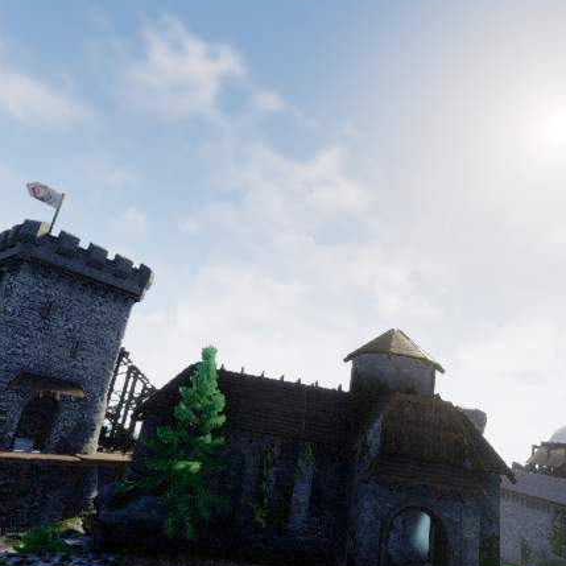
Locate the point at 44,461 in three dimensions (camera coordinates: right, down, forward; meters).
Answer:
(-17.30, 13.07, 31.08)

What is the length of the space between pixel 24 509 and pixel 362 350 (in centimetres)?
2755

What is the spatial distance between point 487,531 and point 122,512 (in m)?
19.7

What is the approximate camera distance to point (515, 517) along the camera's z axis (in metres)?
52.1

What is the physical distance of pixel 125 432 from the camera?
43430mm

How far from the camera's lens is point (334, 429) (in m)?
24.7

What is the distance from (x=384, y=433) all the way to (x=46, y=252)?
29.5 metres

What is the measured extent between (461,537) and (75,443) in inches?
1170

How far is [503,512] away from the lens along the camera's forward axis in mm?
54662

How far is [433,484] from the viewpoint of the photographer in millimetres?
20573

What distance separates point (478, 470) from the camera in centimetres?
2159

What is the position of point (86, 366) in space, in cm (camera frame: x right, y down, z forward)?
(-1684, 729, 3674)

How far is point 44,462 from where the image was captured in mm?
31060

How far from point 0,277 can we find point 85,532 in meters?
23.1

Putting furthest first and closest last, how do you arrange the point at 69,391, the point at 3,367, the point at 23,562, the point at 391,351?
the point at 69,391 → the point at 3,367 → the point at 391,351 → the point at 23,562

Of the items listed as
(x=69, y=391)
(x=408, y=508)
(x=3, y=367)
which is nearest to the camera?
(x=408, y=508)

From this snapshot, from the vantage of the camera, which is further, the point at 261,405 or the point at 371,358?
the point at 371,358

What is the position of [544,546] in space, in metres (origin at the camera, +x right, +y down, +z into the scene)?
(29.35, 29.77, 46.28)

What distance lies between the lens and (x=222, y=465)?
2222 cm

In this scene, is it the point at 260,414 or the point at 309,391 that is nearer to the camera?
the point at 260,414

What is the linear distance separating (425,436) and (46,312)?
98.4ft

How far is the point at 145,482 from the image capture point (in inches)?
784

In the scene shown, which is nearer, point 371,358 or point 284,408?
point 284,408
